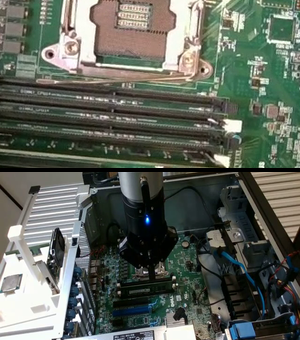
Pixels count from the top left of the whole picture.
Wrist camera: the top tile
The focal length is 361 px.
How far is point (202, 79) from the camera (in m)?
0.219
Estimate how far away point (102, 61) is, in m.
0.216
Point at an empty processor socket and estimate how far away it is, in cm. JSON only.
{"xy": [130, 15], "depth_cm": 21.7}
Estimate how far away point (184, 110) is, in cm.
21.6
